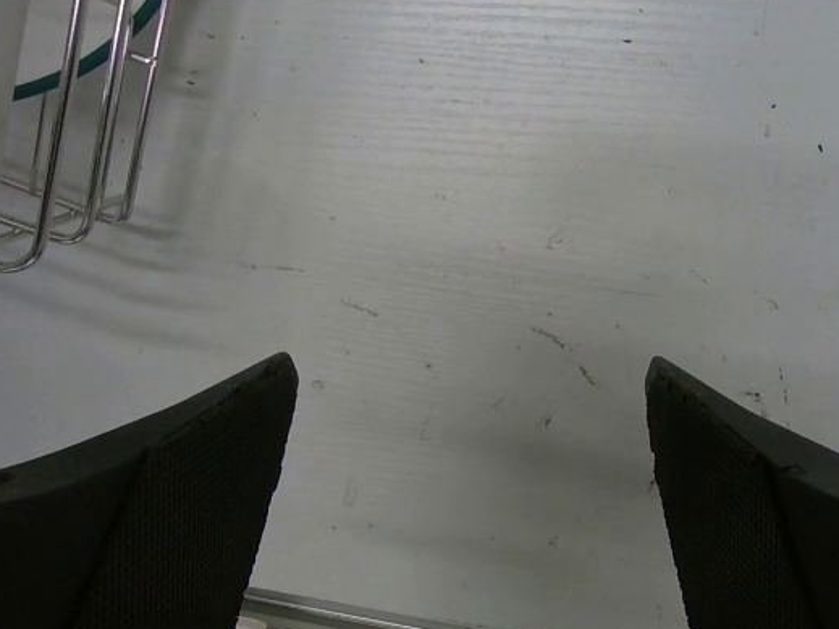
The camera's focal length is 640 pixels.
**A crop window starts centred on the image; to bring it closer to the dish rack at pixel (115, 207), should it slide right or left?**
left

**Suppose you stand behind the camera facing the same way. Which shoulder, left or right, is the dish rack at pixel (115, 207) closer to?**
left

